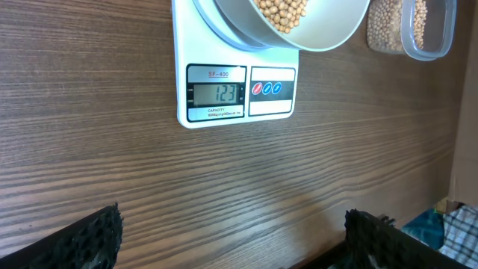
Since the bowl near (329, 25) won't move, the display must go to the right in the image to meet it.
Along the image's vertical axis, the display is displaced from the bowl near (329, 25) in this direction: down.
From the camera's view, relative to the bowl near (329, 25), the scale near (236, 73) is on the left.
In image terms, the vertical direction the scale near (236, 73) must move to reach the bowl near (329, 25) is up.
